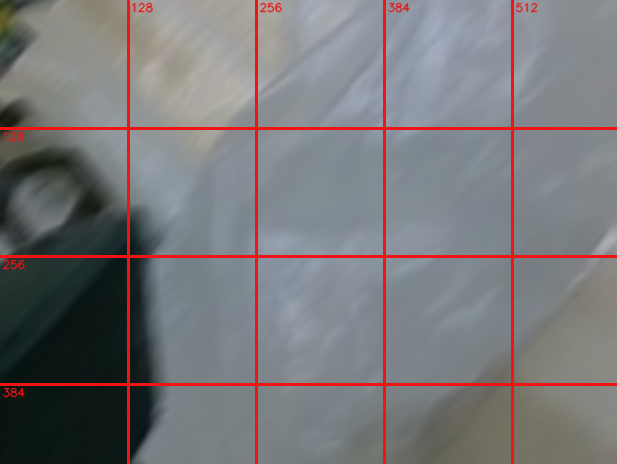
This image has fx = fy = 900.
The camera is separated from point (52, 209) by 20.4 centimeters.
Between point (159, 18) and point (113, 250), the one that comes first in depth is point (113, 250).
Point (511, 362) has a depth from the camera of 17.8 centimeters.
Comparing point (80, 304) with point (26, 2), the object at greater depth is point (26, 2).
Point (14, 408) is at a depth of 7.1 centimeters.
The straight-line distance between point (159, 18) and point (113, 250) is 14.3 centimeters.
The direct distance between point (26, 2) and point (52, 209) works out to 4.9 centimeters.
